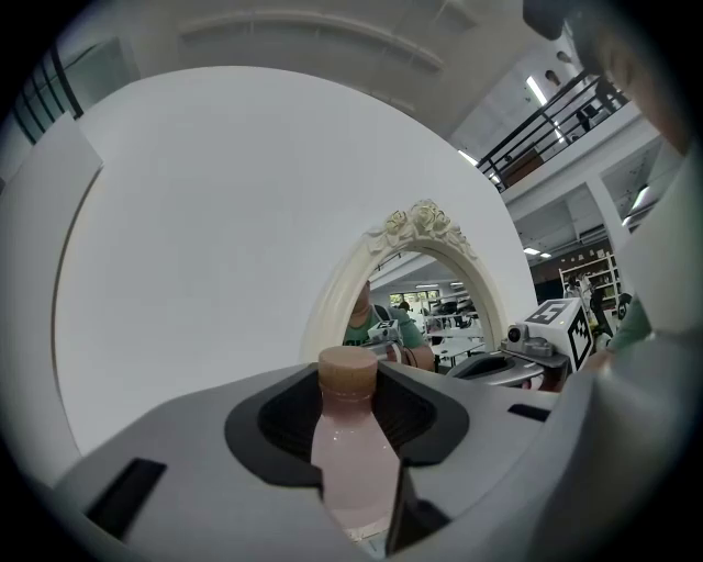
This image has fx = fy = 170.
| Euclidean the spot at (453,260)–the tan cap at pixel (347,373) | 38.5 centimetres |
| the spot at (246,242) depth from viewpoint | 22.5 centimetres |
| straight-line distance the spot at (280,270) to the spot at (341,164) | 27.3 centimetres |
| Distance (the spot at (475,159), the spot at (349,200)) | 665.3 centimetres |
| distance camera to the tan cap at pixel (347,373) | 8.8 centimetres |
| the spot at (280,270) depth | 22.9 centimetres |
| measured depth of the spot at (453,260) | 36.3 centimetres |
